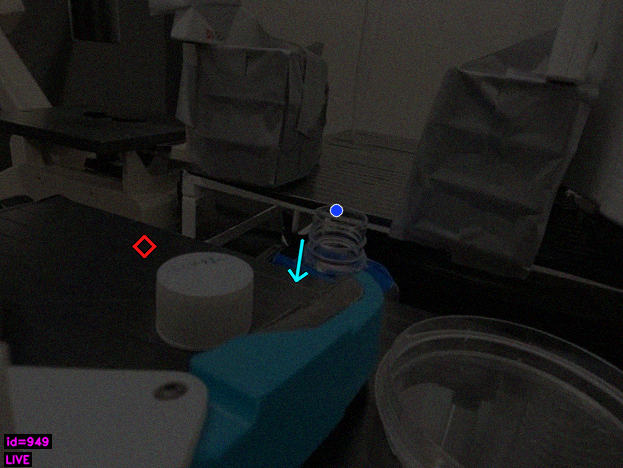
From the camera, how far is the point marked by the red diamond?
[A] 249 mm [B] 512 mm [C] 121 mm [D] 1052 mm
A
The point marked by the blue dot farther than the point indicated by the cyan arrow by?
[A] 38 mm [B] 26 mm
A
